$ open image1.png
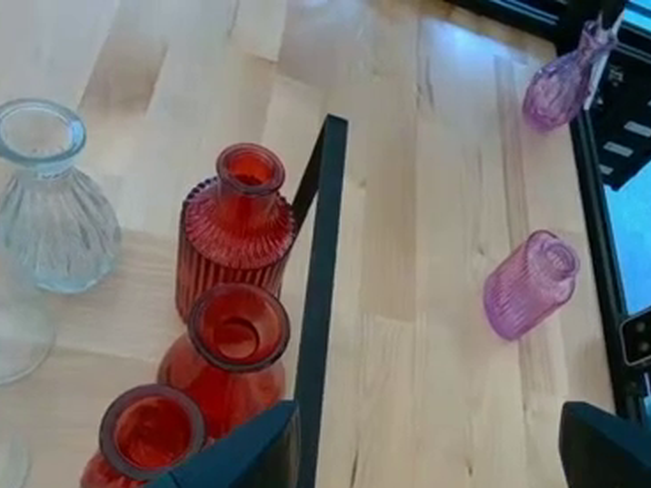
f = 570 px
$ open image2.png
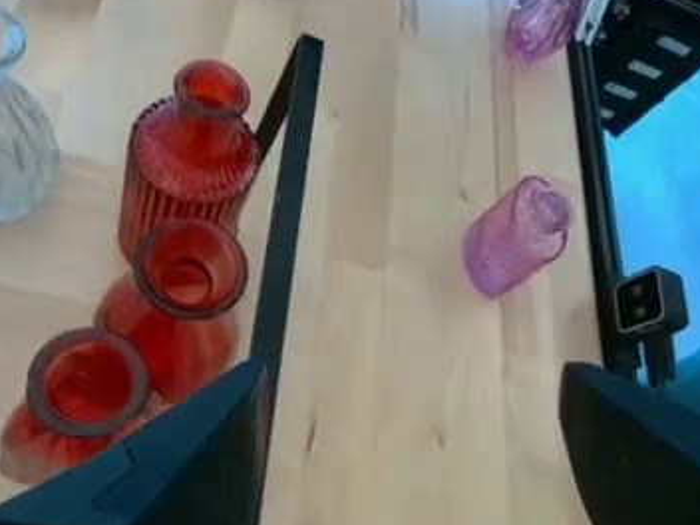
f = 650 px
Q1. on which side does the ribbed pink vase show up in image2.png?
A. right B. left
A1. A

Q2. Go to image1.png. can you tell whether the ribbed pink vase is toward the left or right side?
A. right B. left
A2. A

